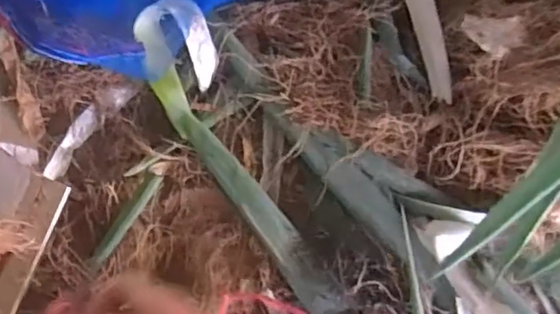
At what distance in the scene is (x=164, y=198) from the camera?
1.864ft

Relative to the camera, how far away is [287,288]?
1.903 feet

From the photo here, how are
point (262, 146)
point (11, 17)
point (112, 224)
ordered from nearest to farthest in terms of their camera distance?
1. point (11, 17)
2. point (112, 224)
3. point (262, 146)

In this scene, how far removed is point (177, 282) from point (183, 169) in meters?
0.113

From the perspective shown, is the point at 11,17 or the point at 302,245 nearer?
the point at 11,17

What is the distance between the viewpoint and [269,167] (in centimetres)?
59.7

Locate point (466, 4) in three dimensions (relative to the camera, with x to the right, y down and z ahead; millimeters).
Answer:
(180, -151, 606)

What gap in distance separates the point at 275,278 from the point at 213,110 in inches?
7.11

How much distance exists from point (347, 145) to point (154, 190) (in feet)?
0.650

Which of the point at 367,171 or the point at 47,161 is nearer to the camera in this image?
the point at 47,161

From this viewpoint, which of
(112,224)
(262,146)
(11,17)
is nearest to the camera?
(11,17)

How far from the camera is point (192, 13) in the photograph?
0.539 m

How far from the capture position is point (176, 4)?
0.534m

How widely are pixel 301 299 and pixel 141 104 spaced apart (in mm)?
251

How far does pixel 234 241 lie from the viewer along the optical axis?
57.9cm

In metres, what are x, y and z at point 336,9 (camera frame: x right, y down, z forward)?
(0.056, -0.154, 0.620)

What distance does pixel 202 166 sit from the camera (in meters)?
0.572

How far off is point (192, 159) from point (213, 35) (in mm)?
126

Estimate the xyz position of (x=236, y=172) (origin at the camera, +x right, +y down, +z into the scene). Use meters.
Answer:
(-0.043, 0.015, 0.553)

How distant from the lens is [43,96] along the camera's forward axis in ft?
1.769

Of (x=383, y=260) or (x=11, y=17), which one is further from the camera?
(x=383, y=260)

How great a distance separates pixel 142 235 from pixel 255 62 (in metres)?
0.207

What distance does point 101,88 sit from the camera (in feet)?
1.827
